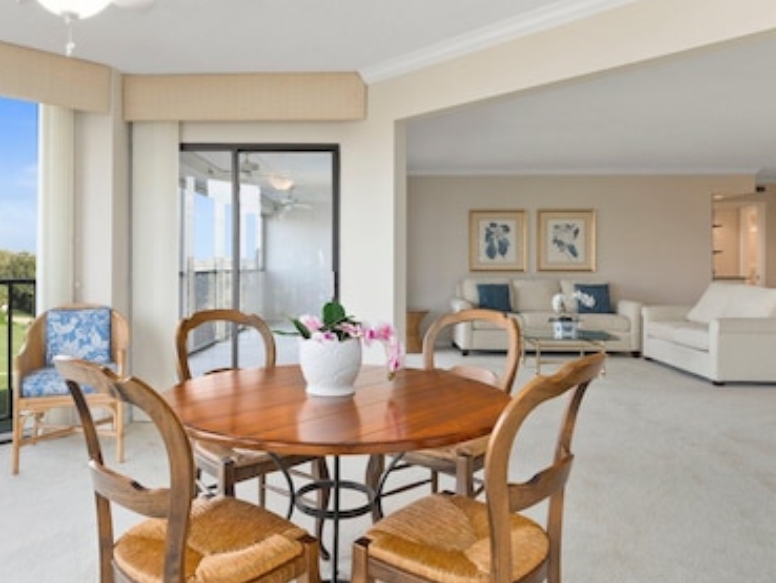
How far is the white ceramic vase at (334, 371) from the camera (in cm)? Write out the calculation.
Endpoints: (299, 364), (361, 364)
Physical size ≈ 19.8 cm
Size in pixels = 361 − 299 = 62 px
Focal length ≈ 600 px
Depth = focal length × physical size ÷ size in pixels = 600 × 19.8 ÷ 62 = 191.6 cm
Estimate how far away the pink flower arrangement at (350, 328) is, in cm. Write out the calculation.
Endpoints: (290, 320), (403, 363)
Physical size ≈ 38.7 cm
Size in pixels = √((403 − 290)² + (363 − 320)²) = 121 px
Depth = focal length × physical size ÷ size in pixels = 600 × 38.7 ÷ 121 = 191.9 cm
